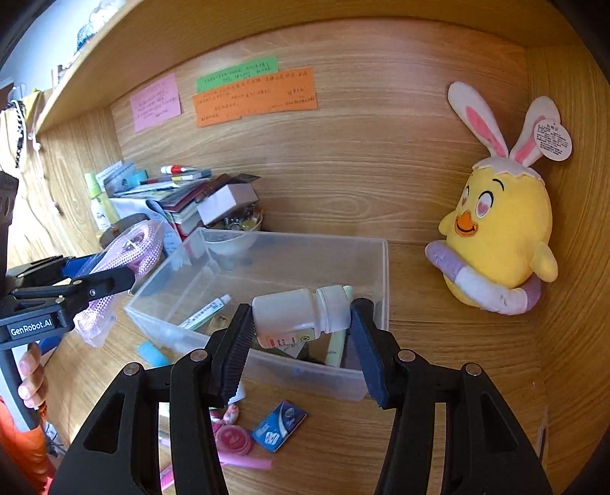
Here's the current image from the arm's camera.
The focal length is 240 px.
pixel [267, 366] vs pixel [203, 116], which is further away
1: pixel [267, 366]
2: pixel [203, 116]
2: pixel [203, 116]
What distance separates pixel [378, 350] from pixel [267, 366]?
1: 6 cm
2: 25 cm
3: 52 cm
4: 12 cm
4: 12 cm
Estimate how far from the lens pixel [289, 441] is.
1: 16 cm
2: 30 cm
1: 16 cm
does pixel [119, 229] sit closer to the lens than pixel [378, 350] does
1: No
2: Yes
1: No
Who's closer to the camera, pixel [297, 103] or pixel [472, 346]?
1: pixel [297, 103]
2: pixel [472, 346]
2: pixel [472, 346]
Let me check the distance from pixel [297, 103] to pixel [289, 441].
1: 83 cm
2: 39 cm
2: 39 cm
